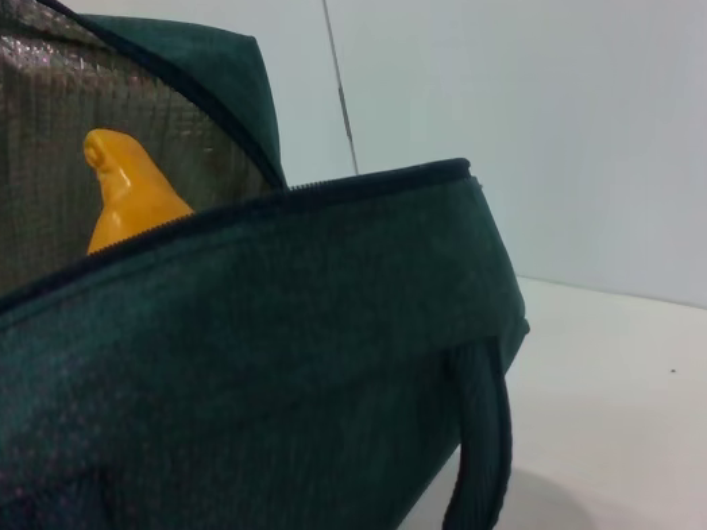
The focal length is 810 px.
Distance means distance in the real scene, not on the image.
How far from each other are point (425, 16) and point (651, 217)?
222mm

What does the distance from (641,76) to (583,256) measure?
5.18 inches

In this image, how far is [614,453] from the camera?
0.41 metres

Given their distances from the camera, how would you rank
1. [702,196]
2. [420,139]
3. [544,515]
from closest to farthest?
[544,515]
[702,196]
[420,139]

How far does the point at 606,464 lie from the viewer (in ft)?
1.32

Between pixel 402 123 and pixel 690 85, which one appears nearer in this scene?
pixel 690 85

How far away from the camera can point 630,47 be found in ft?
1.59

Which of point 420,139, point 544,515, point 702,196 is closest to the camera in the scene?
point 544,515

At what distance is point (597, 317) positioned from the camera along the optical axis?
1.767ft

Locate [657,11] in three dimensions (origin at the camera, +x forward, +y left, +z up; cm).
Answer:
(46.4, -17.2, 14.4)

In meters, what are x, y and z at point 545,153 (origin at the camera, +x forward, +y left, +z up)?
(0.557, -0.131, 0.076)

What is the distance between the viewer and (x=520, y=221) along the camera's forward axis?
595mm

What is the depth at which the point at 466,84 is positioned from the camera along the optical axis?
591 millimetres

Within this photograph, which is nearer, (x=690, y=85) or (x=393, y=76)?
(x=690, y=85)

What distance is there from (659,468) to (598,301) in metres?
0.18

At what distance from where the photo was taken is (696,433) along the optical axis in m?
0.41

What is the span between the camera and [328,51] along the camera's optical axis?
0.70 metres

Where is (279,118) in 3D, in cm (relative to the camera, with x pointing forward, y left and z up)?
(79.2, 7.2, 14.3)

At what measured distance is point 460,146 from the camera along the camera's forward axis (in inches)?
24.26

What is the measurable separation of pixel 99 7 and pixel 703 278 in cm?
84.3

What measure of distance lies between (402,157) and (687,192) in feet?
0.81

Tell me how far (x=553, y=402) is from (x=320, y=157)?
37.6cm
